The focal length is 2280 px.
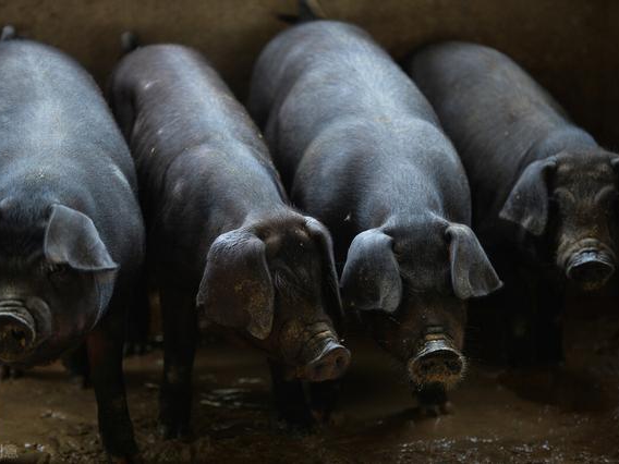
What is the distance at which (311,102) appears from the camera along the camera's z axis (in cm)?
1196

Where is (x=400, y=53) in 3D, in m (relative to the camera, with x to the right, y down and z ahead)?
(0.56, -1.11, 14.15)

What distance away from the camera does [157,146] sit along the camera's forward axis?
11165 mm

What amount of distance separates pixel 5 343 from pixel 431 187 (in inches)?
106

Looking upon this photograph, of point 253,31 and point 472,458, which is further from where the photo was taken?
point 253,31

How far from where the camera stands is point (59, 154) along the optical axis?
31.9 feet

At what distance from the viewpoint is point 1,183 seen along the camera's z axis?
9.25 m

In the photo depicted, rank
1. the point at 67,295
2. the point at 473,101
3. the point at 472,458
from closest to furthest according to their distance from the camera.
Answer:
1. the point at 67,295
2. the point at 472,458
3. the point at 473,101

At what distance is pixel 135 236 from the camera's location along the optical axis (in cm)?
995

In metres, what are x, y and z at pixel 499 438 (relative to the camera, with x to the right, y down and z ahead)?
(0.91, 0.99, 10.89)

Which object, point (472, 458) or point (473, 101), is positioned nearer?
point (472, 458)

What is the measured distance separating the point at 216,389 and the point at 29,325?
3.43m

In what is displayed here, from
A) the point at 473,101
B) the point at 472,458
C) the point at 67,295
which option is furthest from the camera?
the point at 473,101

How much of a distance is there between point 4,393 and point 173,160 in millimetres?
1613

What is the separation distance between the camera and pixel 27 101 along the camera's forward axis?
10.6 metres

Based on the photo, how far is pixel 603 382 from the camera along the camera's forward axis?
12.1 m

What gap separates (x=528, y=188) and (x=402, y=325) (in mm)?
2005

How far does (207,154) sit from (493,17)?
399 centimetres

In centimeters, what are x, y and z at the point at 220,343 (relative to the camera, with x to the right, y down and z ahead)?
(-51, 64, 1300)

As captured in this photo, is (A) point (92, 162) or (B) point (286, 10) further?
(B) point (286, 10)

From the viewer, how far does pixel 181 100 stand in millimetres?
11419

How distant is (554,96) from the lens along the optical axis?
46.5ft

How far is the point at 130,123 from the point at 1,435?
2.23 meters
